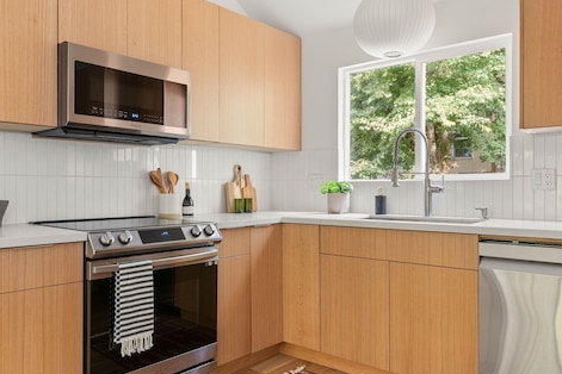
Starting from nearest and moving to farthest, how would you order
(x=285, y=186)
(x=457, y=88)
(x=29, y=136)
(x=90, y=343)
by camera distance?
(x=90, y=343), (x=29, y=136), (x=457, y=88), (x=285, y=186)

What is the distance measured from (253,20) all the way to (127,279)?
81.1 inches

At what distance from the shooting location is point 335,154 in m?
3.58

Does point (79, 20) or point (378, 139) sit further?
point (378, 139)

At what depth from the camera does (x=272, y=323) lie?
116 inches

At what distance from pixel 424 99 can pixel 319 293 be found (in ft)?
4.88

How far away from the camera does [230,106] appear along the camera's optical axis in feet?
10.3

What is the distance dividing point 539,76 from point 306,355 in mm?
2039

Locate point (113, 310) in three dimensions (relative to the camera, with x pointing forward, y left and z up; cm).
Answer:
(204, 73, -54)

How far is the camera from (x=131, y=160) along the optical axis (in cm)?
287

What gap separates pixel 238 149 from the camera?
358 centimetres

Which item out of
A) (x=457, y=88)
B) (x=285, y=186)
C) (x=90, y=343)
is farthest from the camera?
(x=285, y=186)

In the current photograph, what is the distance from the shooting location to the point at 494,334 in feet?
7.30

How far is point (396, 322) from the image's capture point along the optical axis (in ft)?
8.29

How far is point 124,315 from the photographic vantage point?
2056 millimetres

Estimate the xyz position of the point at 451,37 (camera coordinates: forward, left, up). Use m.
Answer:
(3.06, -1.07, 0.94)

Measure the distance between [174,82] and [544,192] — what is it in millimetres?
2138

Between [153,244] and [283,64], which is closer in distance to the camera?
[153,244]

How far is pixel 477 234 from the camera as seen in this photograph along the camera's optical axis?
2282mm

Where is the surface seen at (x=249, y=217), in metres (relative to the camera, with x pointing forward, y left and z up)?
(2.99, 0.20, -0.19)

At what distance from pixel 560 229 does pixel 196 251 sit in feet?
5.50

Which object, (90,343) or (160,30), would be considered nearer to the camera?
(90,343)

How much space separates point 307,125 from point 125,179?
1.52m
